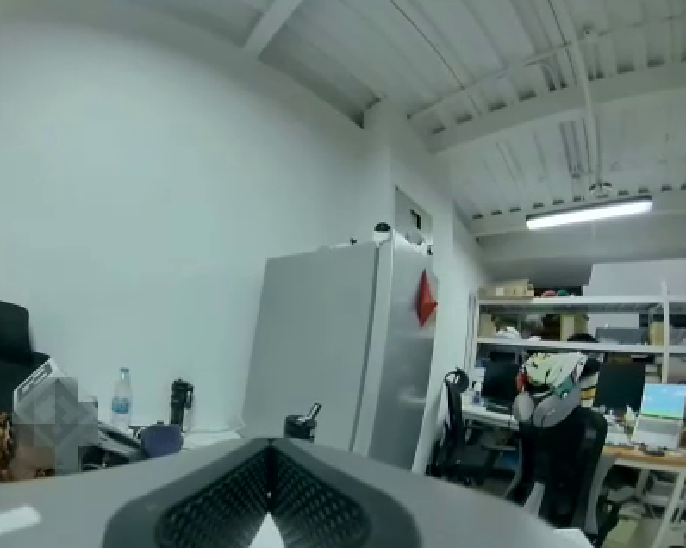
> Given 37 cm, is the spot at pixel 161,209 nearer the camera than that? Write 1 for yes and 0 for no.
0
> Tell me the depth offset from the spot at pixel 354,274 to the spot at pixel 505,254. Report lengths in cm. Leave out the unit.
255.2
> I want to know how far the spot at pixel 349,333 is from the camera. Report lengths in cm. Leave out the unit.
73.9
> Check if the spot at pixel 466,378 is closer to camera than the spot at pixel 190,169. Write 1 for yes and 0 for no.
0
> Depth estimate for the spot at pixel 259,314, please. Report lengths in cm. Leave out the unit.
98.3
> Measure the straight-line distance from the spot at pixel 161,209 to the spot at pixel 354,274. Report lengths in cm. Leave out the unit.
76.5
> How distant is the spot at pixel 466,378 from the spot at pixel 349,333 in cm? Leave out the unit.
151.4
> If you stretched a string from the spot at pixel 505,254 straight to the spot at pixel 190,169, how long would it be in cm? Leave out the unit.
364.6
